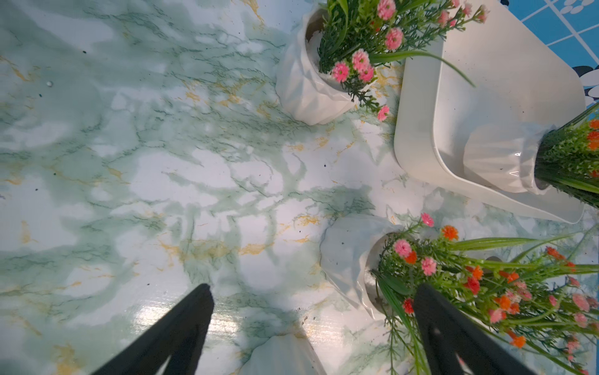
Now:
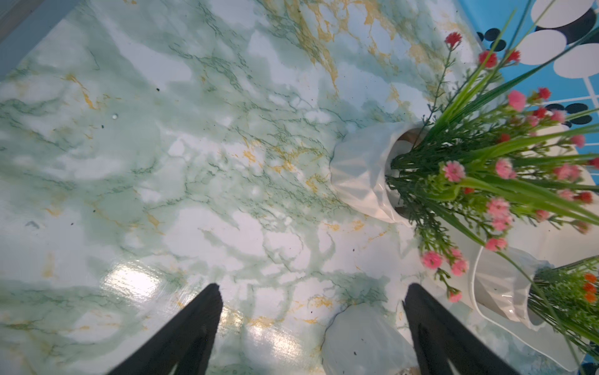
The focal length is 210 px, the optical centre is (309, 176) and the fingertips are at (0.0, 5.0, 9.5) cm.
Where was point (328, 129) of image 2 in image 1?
[264, 57]
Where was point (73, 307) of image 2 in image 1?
[60, 267]
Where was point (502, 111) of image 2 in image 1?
out of view
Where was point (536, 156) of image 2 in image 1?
out of view
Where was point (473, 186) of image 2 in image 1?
out of view
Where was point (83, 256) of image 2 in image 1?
[56, 217]
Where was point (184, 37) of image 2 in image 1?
[96, 1]
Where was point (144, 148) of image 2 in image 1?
[86, 108]
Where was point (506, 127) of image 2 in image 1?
out of view
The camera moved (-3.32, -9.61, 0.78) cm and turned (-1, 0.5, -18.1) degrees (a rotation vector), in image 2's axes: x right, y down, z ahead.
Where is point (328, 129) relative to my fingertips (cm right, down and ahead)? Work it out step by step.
In image 1: (264, 57)
Lens distortion: small
Corrected for the turn = (264, 57) rotated by (1, -0.5, 18.1) degrees = (302, 44)
Parallax in y = 44 - 129 = -85 px
Pixels from centre = 44 - 176 = -132 px
Depth = (focal length · move down - pixels from centre · move ahead) / parallax = (210 · (-9.61) - (-132) · 0.78) / (-85) = (-2018.1 - (-102.96)) / (-85) = -1915.14 / (-85) = 22.5 cm
Right of the camera ≈ 2.0 cm
Down from the camera ≈ -4.7 cm
Offset = (right, down, depth) - fingertips = (2.0, -4.7, 22.5) - (0.0, 5.0, 9.5) = (2.0, -9.7, 13.0) cm
Between the fingers? no
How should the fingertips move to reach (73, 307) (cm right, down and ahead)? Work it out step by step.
In image 1: (60, 267)
Lens distortion: small
Corrected for the turn = (60, 267) rotated by (1, -0.5, 18.1) degrees = (41, 181)
Parallax in y = 181 - 307 = -126 px
Pixels from centre = 181 - 176 = 5 px
Depth = (focal length · move down - pixels from centre · move ahead) / parallax = (210 · (-9.61) - 5 · 0.78) / (-126) = (-2018.1 - 3.9) / (-126) = -2022 / (-126) = 16.0 cm
Right of the camera ≈ -18.1 cm
Down from the camera ≈ 9.4 cm
Offset = (right, down, depth) - fingertips = (-18.1, 9.4, 16.0) - (0.0, 5.0, 9.5) = (-18.1, 4.4, 6.5) cm
Between the fingers? no
